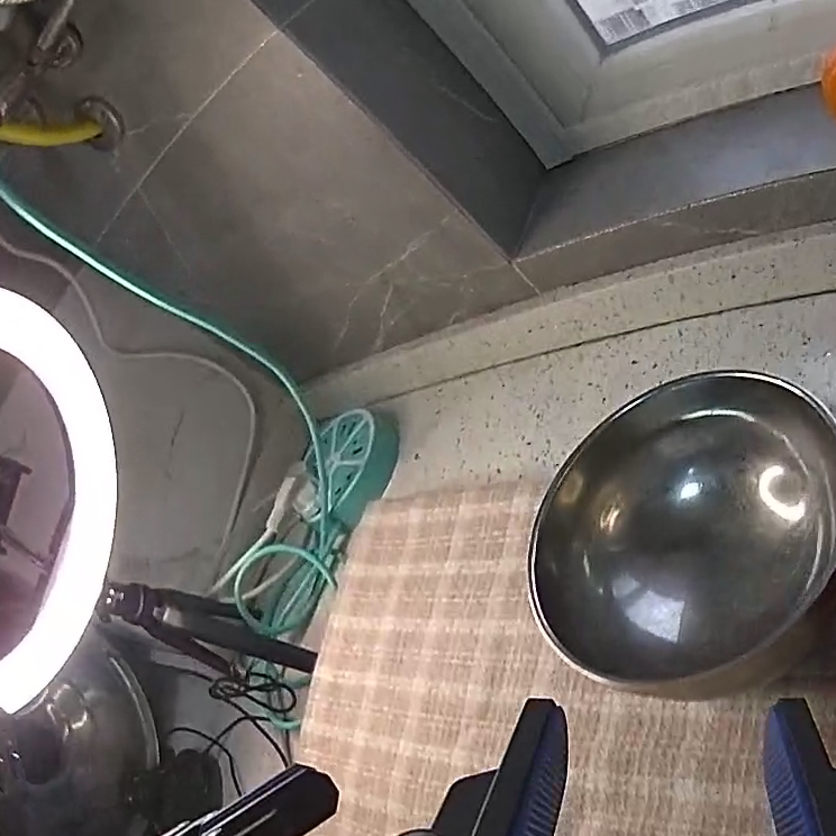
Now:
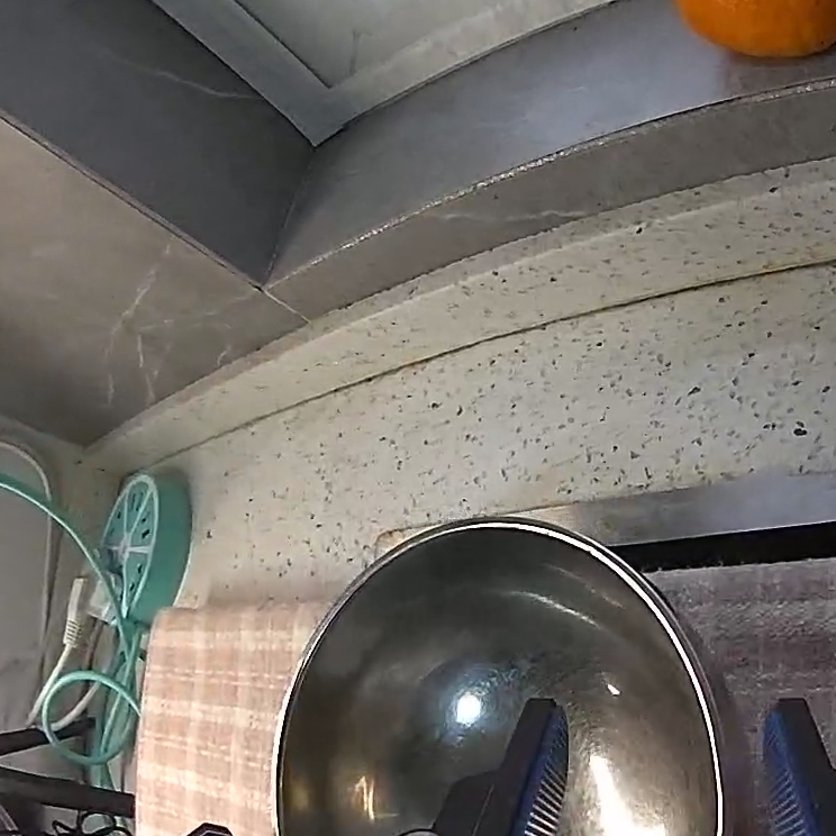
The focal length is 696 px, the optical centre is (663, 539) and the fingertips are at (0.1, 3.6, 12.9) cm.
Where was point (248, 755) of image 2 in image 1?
[454, 594]
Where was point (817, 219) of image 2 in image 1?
out of view
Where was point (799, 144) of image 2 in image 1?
out of view
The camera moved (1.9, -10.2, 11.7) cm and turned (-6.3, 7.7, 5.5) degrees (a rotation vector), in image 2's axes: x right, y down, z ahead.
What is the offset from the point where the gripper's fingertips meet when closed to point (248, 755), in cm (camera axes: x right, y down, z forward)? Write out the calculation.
Match in image 1: (454, 594)
Lens distortion: too large to triangulate
Depth by eye ≈ 28.6 cm
Right of the camera ≈ -20.4 cm
Down from the camera ≈ 10.6 cm
Offset = (right, down, depth) - fingertips = (-20.4, 10.6, 28.6) - (0.1, 3.6, 12.9) = (-20.5, 7.0, 15.7) cm
Would closing now pinch that exact spot? no
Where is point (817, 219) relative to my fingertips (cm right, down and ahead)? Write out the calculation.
Match in image 1: out of view, so can't triangulate
Depth by eye ≈ 24.7 cm
Right of the camera ≈ 6.0 cm
Down from the camera ≈ -12.5 cm
Offset = (right, down, depth) - fingertips = (6.0, -12.5, 24.7) - (0.1, 3.6, 12.9) = (5.9, -16.1, 11.8) cm
Would closing now pinch that exact spot? no
